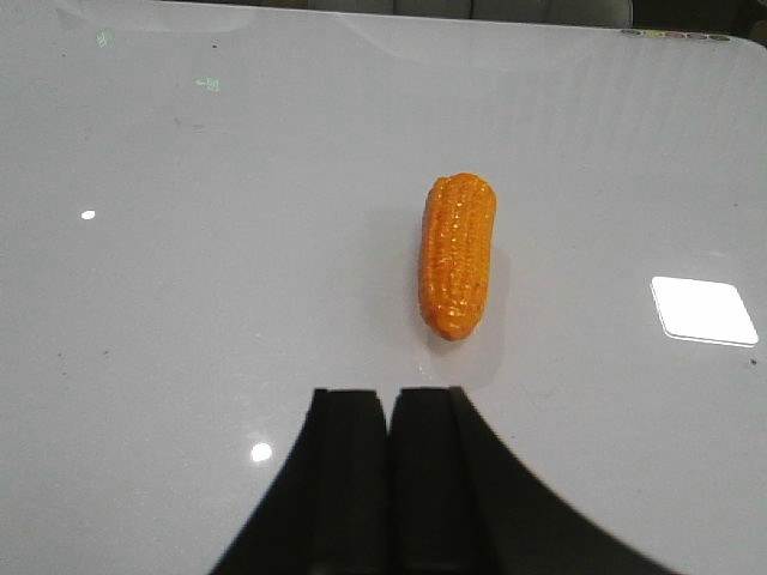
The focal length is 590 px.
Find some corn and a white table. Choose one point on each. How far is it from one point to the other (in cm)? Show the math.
Corn: pixel (456, 254), depth ≈ 33.0 cm
White table: pixel (217, 240), depth ≈ 39.0 cm
Gap across the image ≈ 15.0 cm
Depth gap = 39.0 - 33.0 = 6.0 cm
Straight-line distance = sqrt(gap across the image^2 + depth gap^2) = sqrt(15.0^2 + 6.0^2) = 16.2 cm
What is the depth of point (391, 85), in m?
0.61
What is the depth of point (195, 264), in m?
0.37
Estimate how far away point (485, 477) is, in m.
0.08
